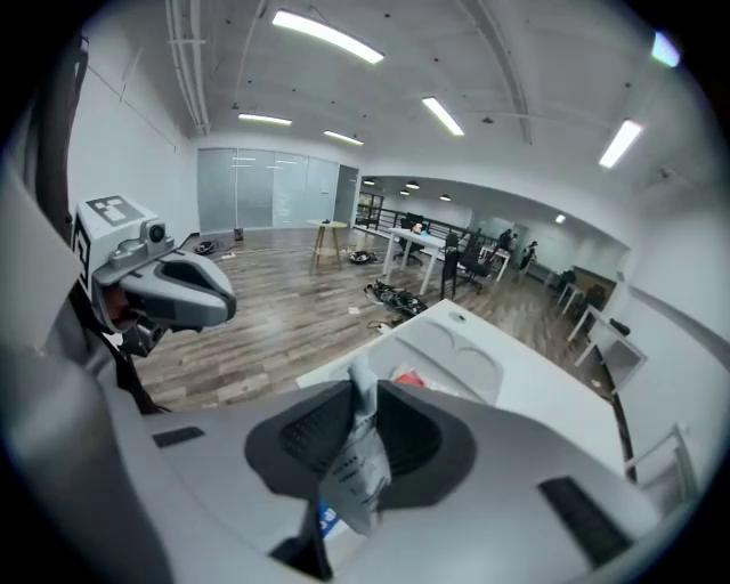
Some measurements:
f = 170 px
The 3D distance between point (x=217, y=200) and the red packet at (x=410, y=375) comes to 5.6 m.
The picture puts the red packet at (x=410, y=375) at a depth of 0.2 m.
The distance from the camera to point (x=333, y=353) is 1.3 m.
